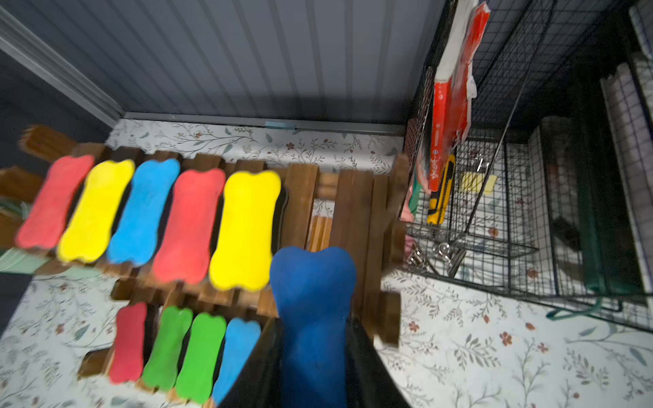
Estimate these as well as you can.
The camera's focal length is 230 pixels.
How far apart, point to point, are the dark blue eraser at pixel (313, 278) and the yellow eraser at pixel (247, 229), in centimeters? 6.5 cm.
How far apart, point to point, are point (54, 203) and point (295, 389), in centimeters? 22.1 cm.
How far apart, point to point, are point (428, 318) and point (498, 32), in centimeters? 39.8 cm.
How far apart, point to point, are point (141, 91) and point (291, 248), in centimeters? 66.8 cm.
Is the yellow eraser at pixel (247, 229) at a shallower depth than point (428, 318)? Yes.
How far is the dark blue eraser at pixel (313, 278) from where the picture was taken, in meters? 0.093 m.
